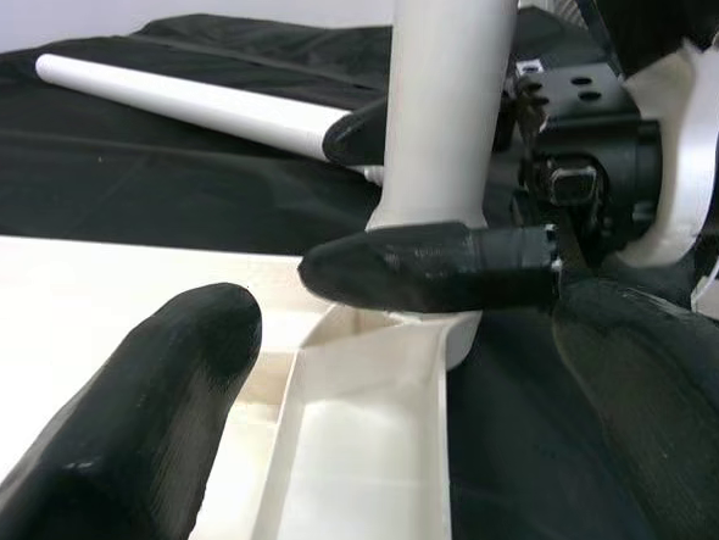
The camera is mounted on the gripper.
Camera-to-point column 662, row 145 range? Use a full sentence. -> The distance between the camera and point column 662, row 145 comes out to 121mm.
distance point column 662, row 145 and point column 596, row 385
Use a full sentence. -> Taking depth into account, point column 662, row 145 and point column 596, row 385 are 73mm apart.
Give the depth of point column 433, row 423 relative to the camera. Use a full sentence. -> The distance between the camera and point column 433, row 423 comes out to 172mm.
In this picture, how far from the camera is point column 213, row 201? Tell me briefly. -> The scene depth at point column 213, row 201 is 286mm.
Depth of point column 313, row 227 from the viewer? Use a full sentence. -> In camera coordinates, point column 313, row 227 has a depth of 269mm.
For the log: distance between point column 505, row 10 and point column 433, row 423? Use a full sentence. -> The distance of point column 505, row 10 from point column 433, row 423 is about 132mm.
